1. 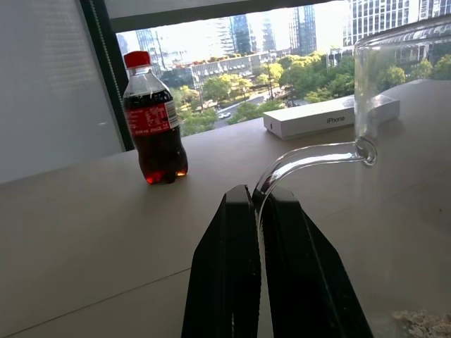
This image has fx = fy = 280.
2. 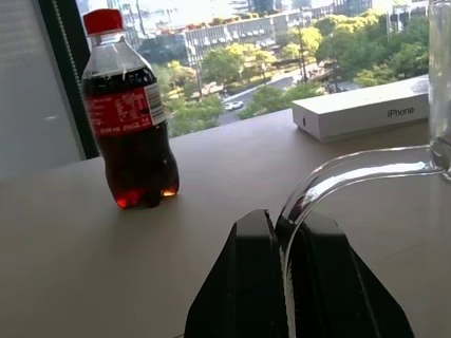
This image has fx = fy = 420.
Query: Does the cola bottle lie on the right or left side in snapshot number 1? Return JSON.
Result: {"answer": "left"}
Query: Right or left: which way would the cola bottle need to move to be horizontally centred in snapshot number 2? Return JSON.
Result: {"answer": "right"}
